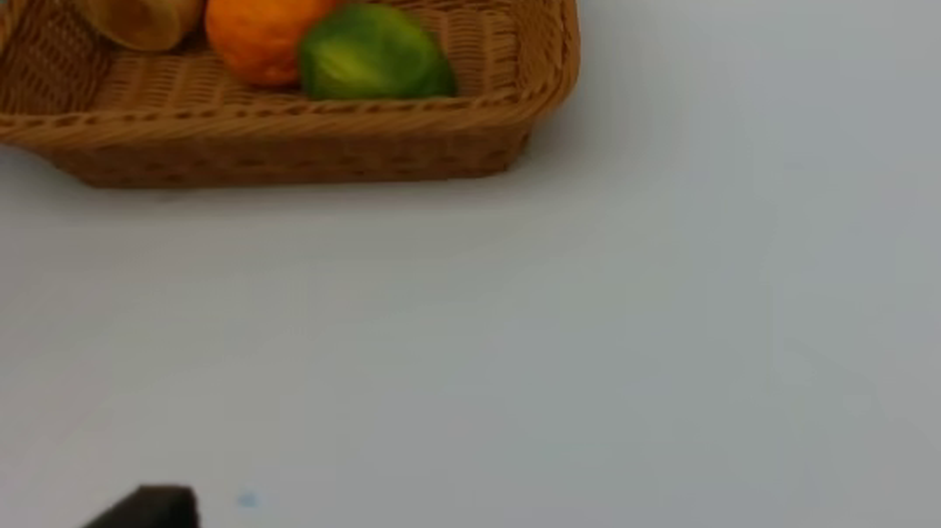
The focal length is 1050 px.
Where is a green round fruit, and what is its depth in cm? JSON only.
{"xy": [371, 49], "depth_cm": 50.6}
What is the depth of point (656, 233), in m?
0.515
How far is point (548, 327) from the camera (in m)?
0.478
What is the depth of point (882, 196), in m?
0.527
